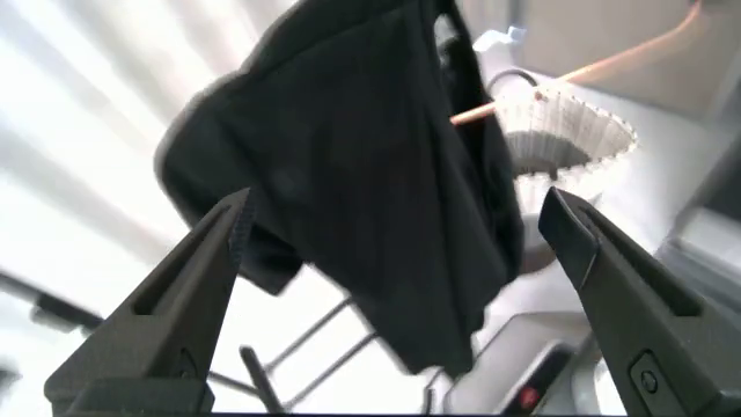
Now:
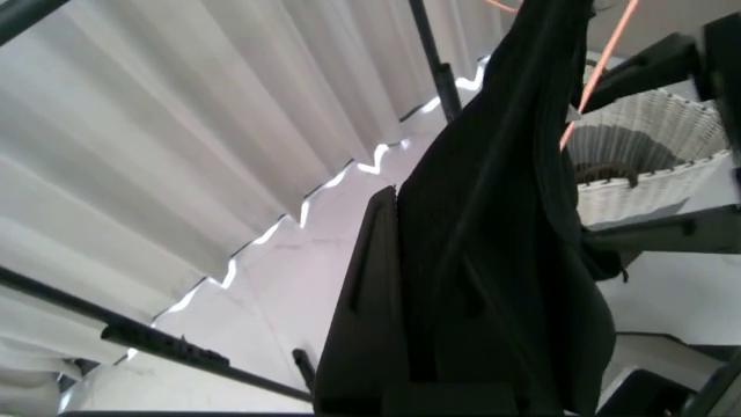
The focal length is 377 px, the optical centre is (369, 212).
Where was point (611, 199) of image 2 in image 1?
[536, 192]
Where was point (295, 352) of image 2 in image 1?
[242, 350]
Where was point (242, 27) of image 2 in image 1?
[195, 22]
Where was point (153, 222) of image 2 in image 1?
[93, 218]
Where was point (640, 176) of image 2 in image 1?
[559, 170]
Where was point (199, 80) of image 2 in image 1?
[149, 72]
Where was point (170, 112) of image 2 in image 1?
[116, 104]
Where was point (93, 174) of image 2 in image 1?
[26, 164]
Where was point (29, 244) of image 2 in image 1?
out of view
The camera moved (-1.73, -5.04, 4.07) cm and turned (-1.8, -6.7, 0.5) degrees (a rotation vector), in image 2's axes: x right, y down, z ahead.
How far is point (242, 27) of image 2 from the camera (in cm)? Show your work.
Same point in image 1: (195, 22)
Lens distortion: small
With the camera's turn undone = (195, 22) rotated by (1.8, 6.7, -0.5) degrees = (242, 17)
Disparity in y = 17 - 27 = -10 px
Pixels from centre = 17 - 212 = -195 px
Depth = (focal length · move down - pixels from centre · move ahead) / disparity = (377 · (-5.04) - (-195) · 4.07) / (-10) = (-1900.08 - (-793.65)) / (-10) = -1106.43 / (-10) = 110.6 cm
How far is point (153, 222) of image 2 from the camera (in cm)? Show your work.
Same point in image 1: (93, 218)
Lens distortion: small
With the camera's turn undone = (93, 218) rotated by (1.8, 6.7, -0.5) degrees = (156, 208)
Disparity in y = 208 - 222 = -14 px
Pixels from centre = 208 - 212 = -4 px
Depth = (focal length · move down - pixels from centre · move ahead) / disparity = (377 · (-5.04) - (-4) · 4.07) / (-14) = (-1900.08 - (-16.28)) / (-14) = -1883.8 / (-14) = 134.6 cm
